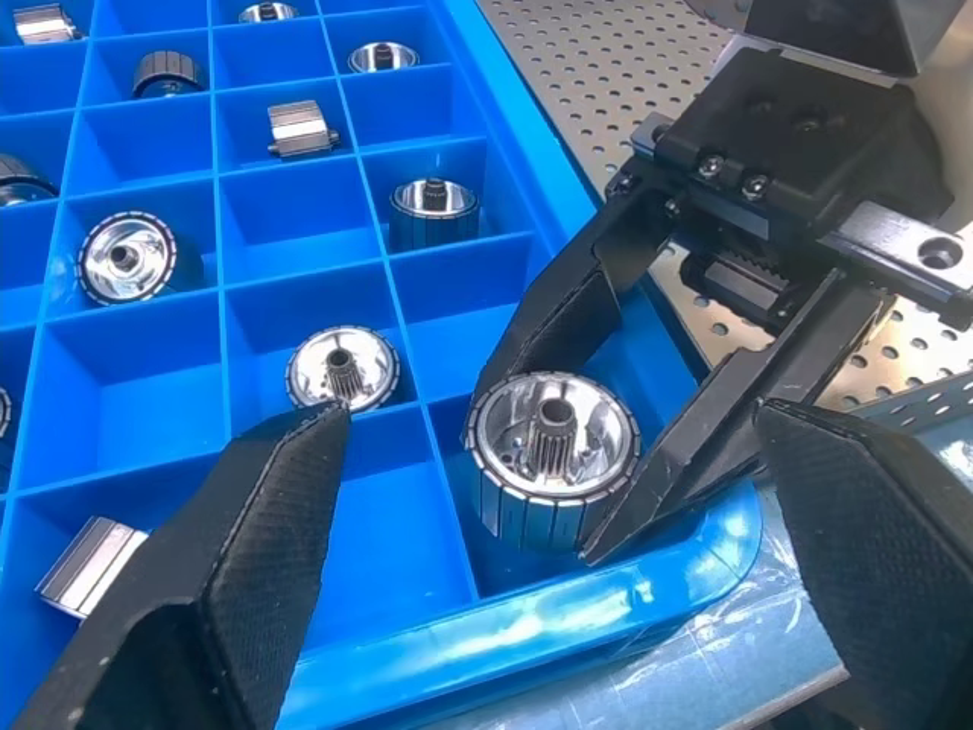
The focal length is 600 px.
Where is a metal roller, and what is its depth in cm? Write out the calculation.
Location: (552, 441)
Edges: (490, 529), (593, 383)
Apparent size = sqrt((593 - 490)^2 + (529 - 383)^2) = 179 px
Actual size ≈ 4.2 cm
Distance from the camera = focal length * actual size / apparent size = 600 * 4.2 / 179 = 14.1 cm
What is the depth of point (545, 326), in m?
0.150
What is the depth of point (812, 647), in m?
0.169
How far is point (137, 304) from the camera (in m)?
0.179
